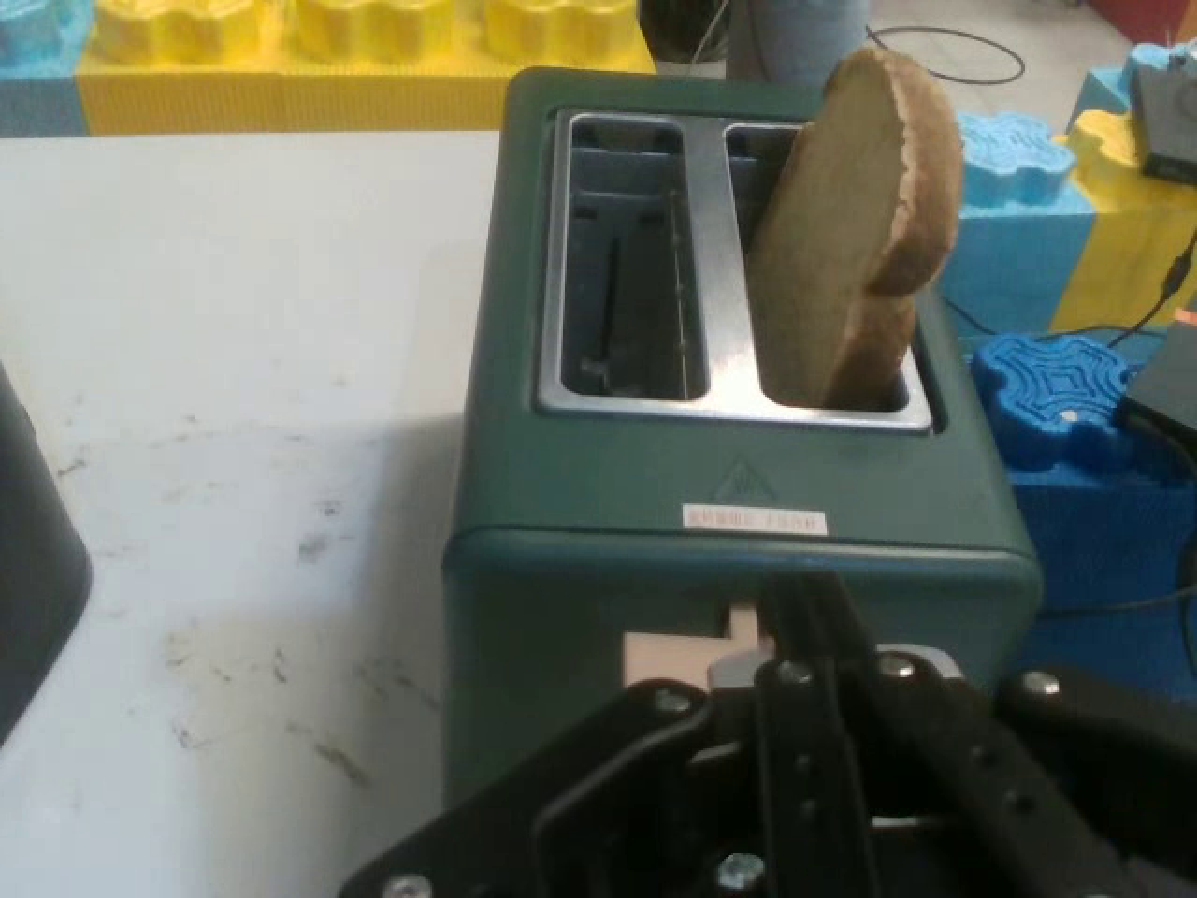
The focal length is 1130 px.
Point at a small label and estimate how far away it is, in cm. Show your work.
Position in the image: (741, 519)
Opposite edges: (683, 515), (824, 524)
Apparent span = √((824 − 683)² + (524 − 515)²) = 141 px
Physical span ≈ 2.9 cm
Depth = focal length × physical span ÷ apparent span = 1130 × 2.9 ÷ 141 = 23.2 cm
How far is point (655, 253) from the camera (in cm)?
37.5
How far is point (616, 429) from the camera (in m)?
0.249
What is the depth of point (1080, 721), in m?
0.132
